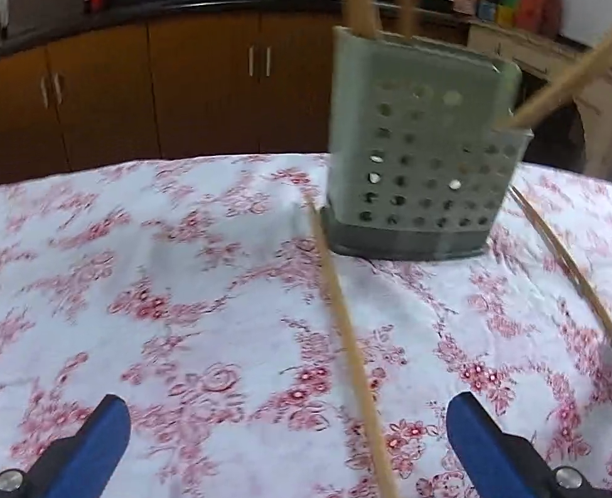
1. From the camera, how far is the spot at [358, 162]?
Around 23 cm.
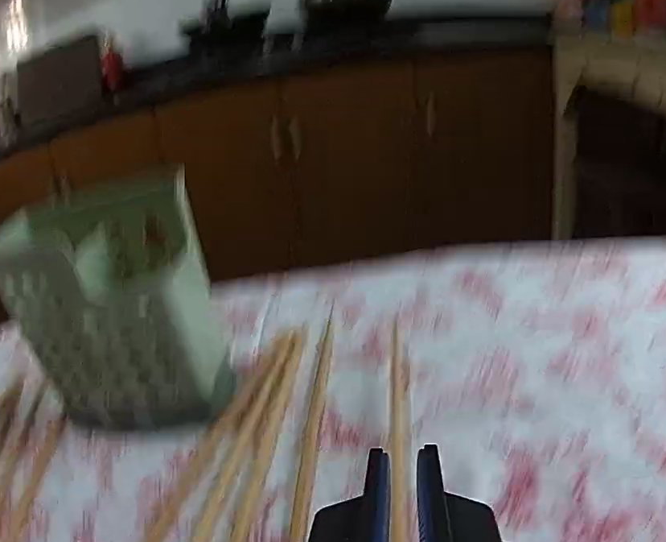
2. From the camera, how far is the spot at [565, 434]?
Around 25 cm.
